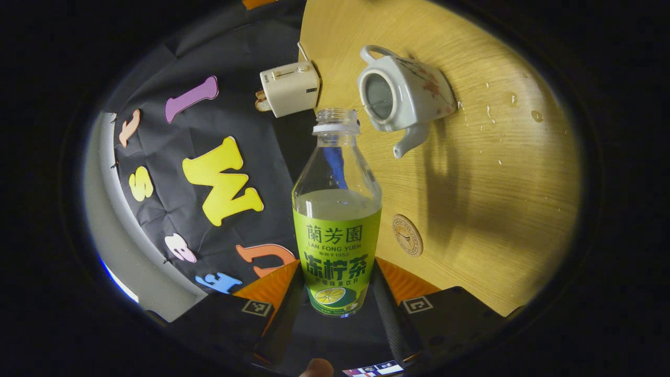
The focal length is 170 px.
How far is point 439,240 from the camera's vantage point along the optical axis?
8.06 inches

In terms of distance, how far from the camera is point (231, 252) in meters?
0.61

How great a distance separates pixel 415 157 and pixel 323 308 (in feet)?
0.75

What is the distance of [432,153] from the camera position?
17.3 cm

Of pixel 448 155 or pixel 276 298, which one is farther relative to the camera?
pixel 448 155

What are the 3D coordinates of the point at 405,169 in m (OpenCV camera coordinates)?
(0.110, -0.040, 0.243)

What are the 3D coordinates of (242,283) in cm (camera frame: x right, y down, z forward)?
(-50.6, 55.8, 68.0)

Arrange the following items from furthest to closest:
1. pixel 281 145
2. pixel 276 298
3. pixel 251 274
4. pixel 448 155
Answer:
pixel 251 274
pixel 281 145
pixel 448 155
pixel 276 298

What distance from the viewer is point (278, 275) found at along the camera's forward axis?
0.10 meters

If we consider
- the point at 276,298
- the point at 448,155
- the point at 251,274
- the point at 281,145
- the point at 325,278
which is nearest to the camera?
the point at 276,298

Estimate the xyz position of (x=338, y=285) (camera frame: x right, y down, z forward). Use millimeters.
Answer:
(3, 70, 95)

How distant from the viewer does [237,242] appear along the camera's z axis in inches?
23.32

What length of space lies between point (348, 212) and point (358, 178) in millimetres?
21

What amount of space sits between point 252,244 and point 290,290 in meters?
0.63

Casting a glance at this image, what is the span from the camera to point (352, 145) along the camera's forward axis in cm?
9.0

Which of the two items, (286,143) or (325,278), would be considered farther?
(286,143)

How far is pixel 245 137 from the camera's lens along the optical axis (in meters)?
0.50

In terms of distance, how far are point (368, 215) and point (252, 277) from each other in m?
0.87

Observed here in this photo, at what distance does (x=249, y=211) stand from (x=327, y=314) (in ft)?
1.82

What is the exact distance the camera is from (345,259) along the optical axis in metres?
0.09

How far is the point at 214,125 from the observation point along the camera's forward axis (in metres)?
0.46

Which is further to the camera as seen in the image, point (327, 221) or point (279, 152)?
point (279, 152)

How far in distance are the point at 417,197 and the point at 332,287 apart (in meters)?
0.20
